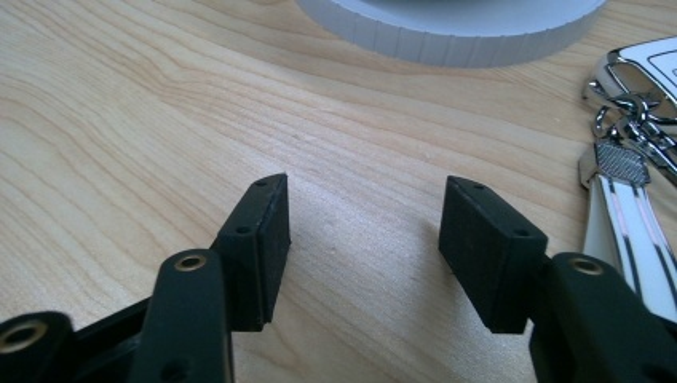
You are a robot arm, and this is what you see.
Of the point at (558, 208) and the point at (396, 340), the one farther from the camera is the point at (558, 208).
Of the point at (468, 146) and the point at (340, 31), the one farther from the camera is the point at (340, 31).
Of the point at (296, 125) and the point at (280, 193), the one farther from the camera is the point at (296, 125).
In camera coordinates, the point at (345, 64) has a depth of 148 mm.
